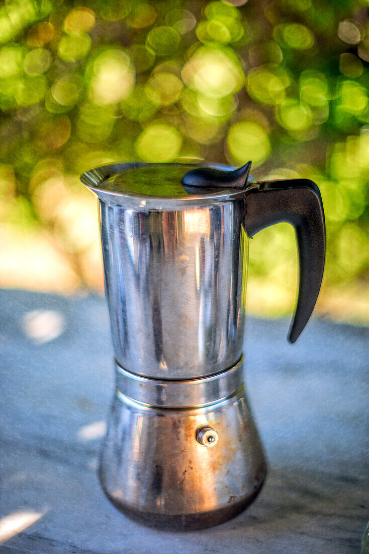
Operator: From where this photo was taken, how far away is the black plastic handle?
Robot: About 41.8 cm.
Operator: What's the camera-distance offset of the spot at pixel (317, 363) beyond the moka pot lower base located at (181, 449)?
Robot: About 19.2 cm.
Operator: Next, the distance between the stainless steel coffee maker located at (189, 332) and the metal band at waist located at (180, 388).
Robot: About 3.4 cm.
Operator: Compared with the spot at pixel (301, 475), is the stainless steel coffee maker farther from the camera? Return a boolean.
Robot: False
